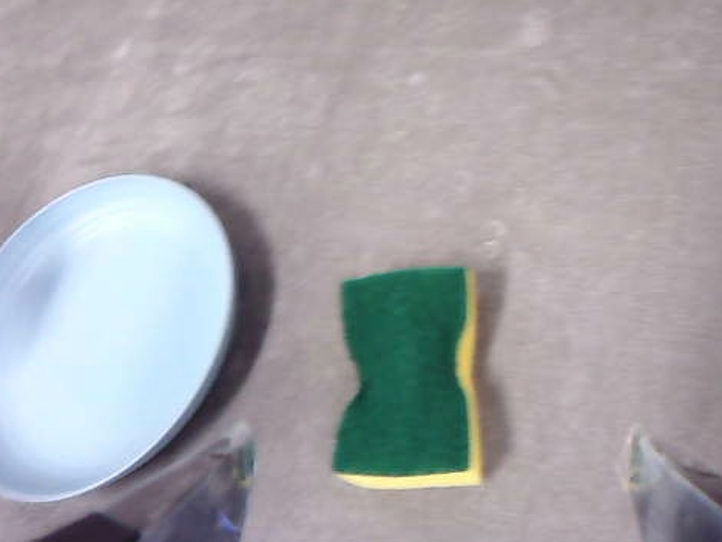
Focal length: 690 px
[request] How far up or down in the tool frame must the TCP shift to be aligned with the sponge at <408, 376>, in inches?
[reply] Shift 2.8 in down.
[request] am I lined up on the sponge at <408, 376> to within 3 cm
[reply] No.
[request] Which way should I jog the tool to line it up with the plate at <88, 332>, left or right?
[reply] The plate at <88, 332>? left.
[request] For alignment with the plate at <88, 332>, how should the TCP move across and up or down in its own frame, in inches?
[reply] It's 8.5 in left and 3.6 in down.
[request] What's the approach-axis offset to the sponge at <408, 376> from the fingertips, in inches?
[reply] Approximately 6.9 in.
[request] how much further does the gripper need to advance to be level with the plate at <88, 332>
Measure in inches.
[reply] 11.0 in.
